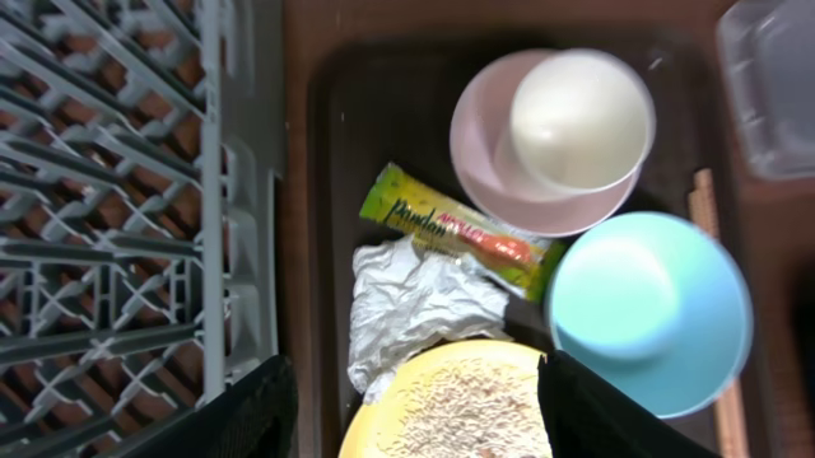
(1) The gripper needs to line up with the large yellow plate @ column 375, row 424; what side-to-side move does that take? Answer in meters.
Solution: About 0.022 m left.
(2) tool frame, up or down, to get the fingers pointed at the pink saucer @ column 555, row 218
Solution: It's down.
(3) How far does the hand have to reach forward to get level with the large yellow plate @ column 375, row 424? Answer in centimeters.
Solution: Roughly 11.2 cm.
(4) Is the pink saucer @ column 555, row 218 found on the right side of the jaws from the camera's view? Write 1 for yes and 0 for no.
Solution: 1
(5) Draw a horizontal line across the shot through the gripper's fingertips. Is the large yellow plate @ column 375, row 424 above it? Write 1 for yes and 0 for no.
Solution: 0.
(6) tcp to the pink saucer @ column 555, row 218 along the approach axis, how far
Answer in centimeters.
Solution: I'd say 15.8 cm.
